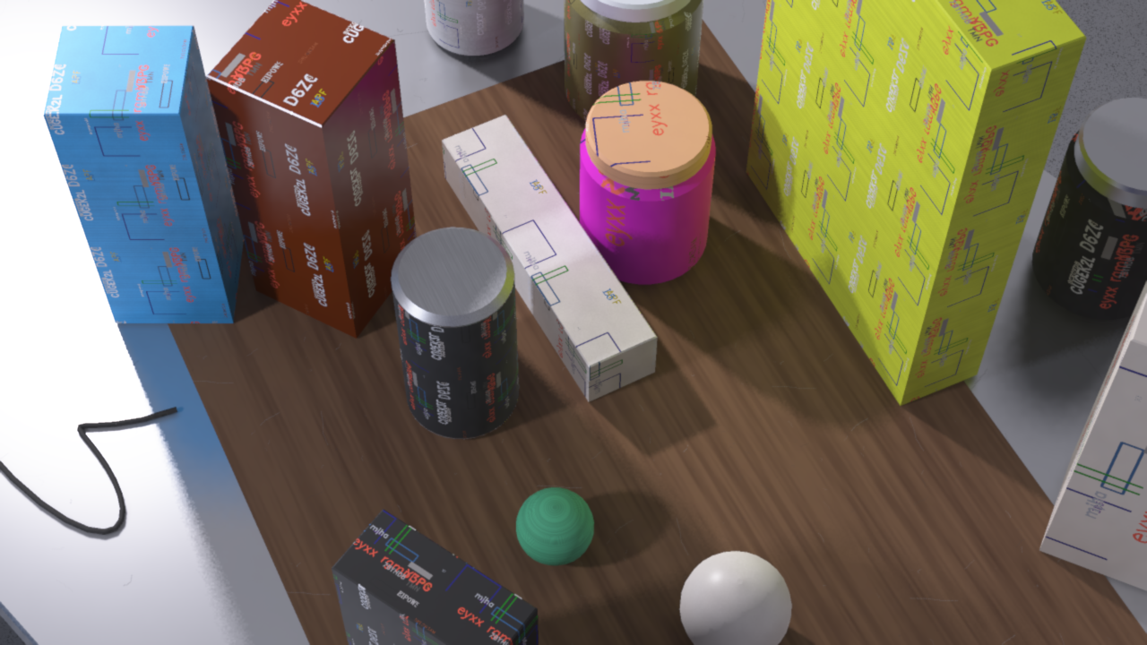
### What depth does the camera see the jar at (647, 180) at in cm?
106.5

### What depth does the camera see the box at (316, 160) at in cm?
99.5

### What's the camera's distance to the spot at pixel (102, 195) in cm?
103.1

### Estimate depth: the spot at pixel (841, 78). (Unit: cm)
101.6

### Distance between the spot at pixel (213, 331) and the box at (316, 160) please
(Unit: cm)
18.1

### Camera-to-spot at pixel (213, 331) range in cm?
112.9

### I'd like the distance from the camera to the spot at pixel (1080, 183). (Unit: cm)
106.2

